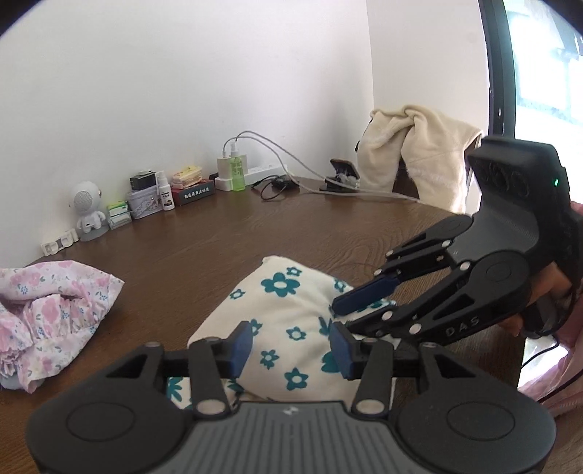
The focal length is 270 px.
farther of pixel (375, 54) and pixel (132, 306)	pixel (375, 54)
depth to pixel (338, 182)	602 millimeters
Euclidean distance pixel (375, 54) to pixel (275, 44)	644 millimeters
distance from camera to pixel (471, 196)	1005 millimeters
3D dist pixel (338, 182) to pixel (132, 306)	499 millimeters
